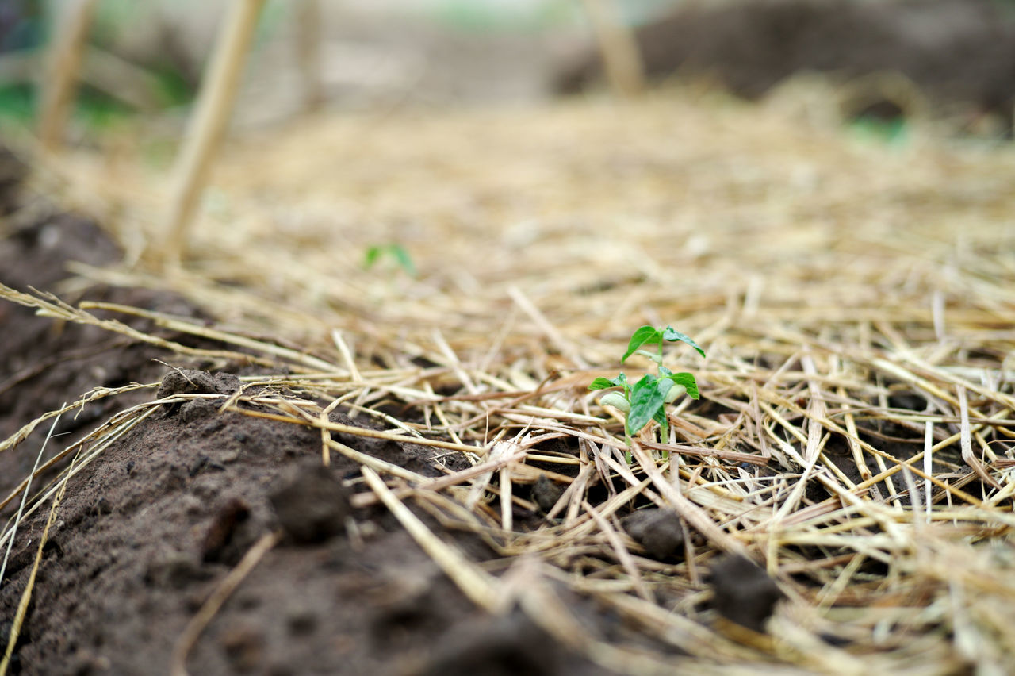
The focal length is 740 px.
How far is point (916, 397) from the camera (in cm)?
52.1
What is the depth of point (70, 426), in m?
0.511
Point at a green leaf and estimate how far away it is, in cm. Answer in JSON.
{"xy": [647, 401], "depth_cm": 41.2}
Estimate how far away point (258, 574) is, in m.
0.334
